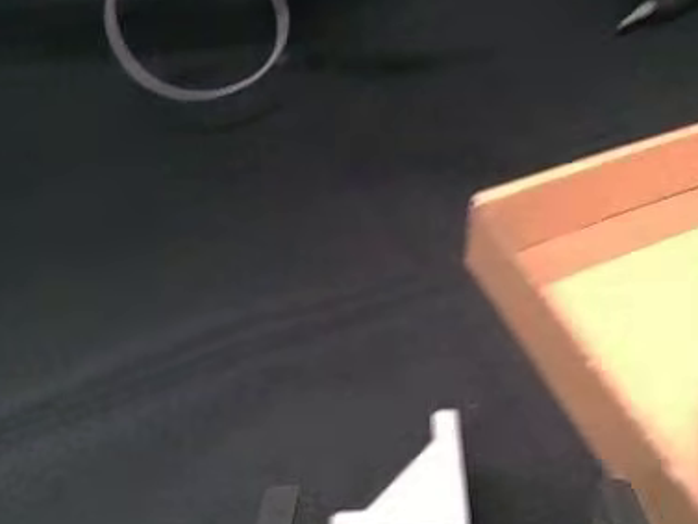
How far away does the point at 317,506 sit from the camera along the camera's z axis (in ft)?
0.84

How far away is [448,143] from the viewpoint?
378 mm

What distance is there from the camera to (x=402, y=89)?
1.337 ft

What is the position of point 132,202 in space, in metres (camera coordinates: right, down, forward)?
(-0.102, -0.028, 0.352)

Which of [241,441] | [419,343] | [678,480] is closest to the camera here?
[678,480]

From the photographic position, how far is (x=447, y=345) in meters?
0.30

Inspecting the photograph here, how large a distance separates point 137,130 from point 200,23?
10.3 cm

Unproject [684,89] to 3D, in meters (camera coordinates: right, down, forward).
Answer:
(0.193, -0.099, 0.407)

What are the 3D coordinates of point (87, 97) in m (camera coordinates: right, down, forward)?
(-0.142, -0.090, 0.406)

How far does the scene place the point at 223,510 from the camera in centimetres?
25.5

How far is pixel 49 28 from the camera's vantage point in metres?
0.45

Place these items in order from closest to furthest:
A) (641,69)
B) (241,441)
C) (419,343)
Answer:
(241,441) → (419,343) → (641,69)

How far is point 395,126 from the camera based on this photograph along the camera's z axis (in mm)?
386

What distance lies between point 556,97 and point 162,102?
8.58 inches

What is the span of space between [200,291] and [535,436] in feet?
0.49

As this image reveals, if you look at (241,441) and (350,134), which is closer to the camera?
(241,441)

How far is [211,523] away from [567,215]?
0.20 meters

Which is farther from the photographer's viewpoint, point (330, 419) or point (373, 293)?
point (373, 293)

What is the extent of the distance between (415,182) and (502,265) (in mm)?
86

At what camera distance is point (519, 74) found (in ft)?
1.37

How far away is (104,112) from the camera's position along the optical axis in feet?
1.30

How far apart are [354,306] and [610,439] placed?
0.380 feet

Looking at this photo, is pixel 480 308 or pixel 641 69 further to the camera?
pixel 641 69
